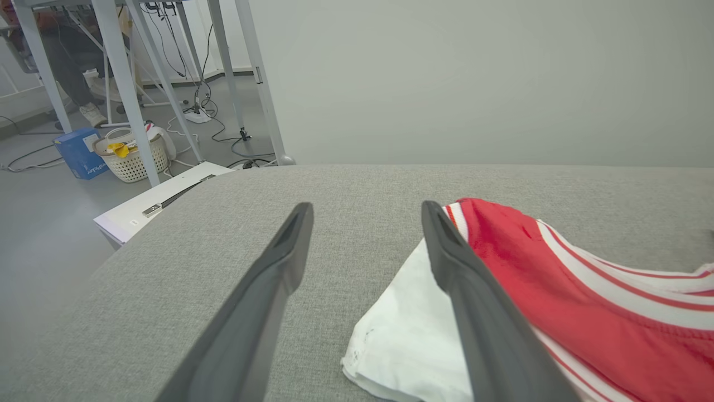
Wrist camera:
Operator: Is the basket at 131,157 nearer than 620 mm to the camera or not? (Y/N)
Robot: N
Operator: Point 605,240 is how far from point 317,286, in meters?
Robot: approximately 0.230 m
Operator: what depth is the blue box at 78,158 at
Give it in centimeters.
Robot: approximately 102.1 cm
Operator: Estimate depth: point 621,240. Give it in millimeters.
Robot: approximately 211 mm
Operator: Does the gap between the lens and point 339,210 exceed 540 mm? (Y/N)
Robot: N
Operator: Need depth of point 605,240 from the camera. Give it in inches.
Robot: approximately 8.4 in
